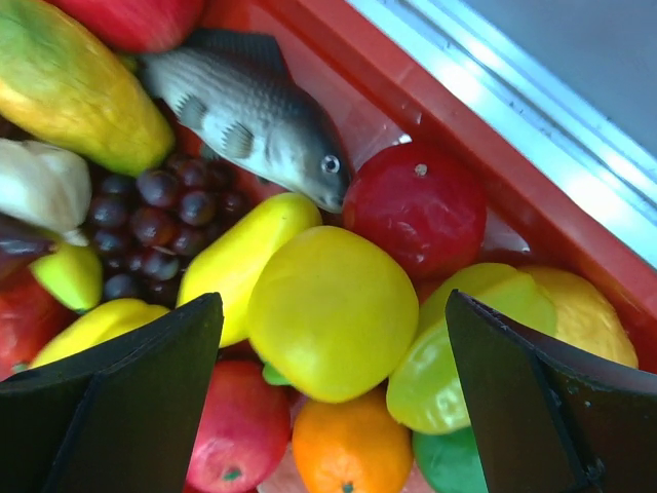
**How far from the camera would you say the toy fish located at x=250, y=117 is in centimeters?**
22.2

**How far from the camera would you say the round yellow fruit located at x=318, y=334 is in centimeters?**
15.9

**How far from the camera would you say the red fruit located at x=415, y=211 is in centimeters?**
18.3

